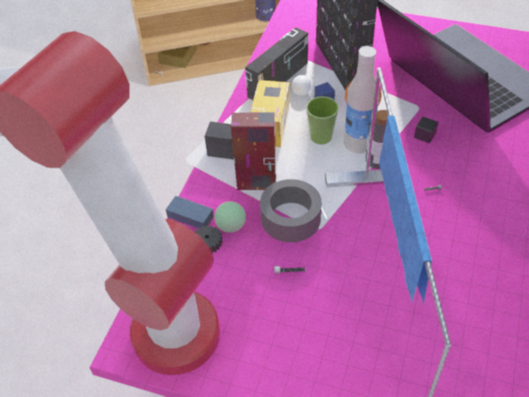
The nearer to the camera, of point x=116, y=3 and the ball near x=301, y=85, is the ball near x=301, y=85.
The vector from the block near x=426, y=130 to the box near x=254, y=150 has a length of 37 cm.
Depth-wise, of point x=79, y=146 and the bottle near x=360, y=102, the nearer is point x=79, y=146.
